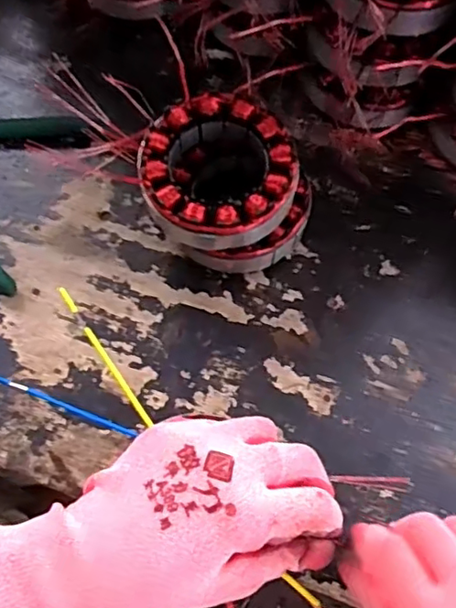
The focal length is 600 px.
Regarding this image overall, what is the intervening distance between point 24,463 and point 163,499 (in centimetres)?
11.8

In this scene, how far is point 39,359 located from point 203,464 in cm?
14.6

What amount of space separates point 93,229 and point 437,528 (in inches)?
10.48

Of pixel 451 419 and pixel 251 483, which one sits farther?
pixel 451 419

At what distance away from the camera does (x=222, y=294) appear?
1.227 feet

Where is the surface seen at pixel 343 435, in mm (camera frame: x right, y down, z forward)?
(65, 75, 337)

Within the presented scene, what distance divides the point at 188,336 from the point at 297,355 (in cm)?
6.6

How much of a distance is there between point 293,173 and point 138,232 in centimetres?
11.1

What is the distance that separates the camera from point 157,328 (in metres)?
0.36

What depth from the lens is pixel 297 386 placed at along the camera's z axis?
35.0 cm

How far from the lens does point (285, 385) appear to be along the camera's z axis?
349mm

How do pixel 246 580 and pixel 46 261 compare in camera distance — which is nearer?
pixel 246 580

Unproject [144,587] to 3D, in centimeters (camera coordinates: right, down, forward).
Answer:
(-3.4, 11.5, 23.3)

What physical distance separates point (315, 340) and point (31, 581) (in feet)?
0.67

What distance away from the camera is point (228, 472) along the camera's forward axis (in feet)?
0.82

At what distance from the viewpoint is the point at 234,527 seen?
0.24m

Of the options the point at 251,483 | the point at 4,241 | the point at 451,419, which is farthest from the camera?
the point at 4,241

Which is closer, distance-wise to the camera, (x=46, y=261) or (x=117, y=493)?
(x=117, y=493)

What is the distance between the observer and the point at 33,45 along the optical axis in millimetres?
451

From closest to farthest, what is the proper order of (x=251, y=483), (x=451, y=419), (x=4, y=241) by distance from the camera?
(x=251, y=483) < (x=451, y=419) < (x=4, y=241)

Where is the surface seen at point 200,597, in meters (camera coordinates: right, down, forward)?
(-0.012, 0.124, 0.243)

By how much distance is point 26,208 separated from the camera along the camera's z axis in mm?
398

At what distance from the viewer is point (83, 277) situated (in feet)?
1.23
